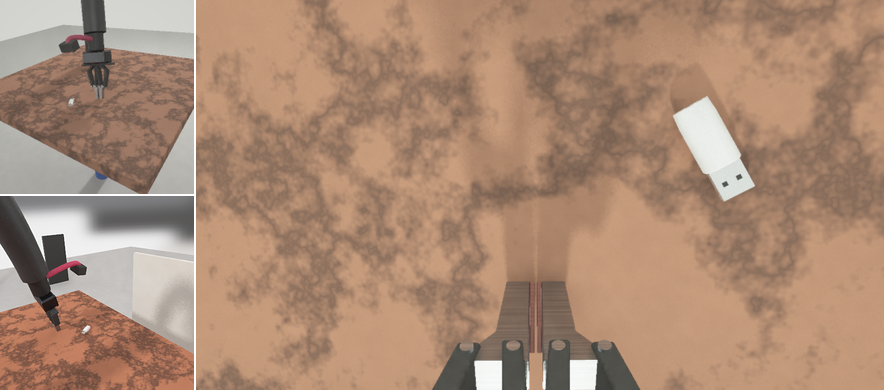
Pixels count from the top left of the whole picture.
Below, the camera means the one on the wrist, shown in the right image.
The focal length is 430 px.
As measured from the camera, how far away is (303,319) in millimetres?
206

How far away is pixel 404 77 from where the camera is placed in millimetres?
178

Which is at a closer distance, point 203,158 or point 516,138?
point 516,138

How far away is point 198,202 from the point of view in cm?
20.7

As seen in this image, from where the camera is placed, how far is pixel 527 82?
170 millimetres

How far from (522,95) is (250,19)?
0.412 feet

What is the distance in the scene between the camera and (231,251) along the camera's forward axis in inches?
8.17

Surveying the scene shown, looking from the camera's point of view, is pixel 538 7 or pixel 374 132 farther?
pixel 374 132

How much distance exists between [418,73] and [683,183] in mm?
116

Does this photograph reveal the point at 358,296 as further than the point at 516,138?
Yes

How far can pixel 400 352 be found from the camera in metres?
0.200

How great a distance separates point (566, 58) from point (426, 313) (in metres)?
0.126

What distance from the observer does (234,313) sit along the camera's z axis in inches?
8.39

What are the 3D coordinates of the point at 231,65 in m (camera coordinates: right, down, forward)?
(-0.138, -0.058, 0.192)

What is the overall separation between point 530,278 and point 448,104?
80mm

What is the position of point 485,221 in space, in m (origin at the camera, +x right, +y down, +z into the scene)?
(-0.023, 0.011, 0.182)

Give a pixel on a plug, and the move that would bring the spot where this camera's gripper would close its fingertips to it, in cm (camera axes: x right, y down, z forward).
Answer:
(714, 148), offset (6.3, -5.8, -2.7)

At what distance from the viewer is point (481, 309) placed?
0.619 feet
